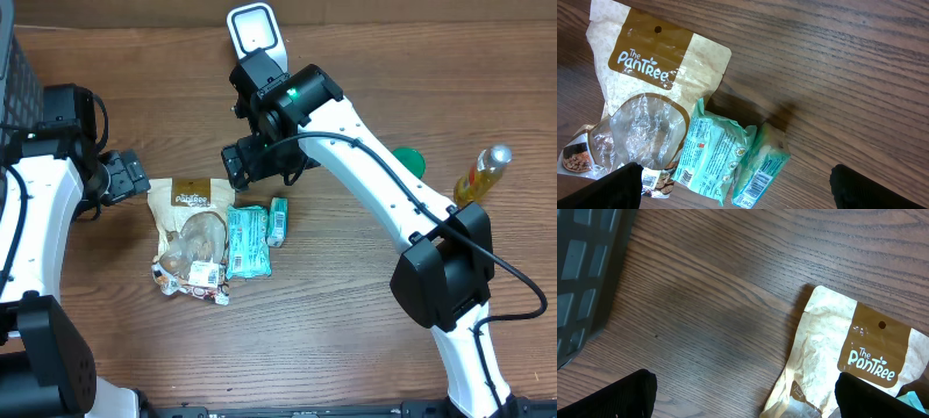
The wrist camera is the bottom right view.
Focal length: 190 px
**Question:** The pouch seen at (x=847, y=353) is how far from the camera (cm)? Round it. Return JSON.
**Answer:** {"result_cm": 17}

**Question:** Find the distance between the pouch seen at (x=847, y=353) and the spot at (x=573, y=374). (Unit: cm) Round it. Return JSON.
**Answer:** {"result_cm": 30}

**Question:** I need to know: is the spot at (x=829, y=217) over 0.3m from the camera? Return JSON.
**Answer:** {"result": false}

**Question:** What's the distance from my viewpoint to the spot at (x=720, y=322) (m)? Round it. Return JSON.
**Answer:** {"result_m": 0.20}

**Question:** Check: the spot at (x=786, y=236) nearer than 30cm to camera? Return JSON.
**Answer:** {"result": true}

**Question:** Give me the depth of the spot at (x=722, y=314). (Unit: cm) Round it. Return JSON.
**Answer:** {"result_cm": 20}

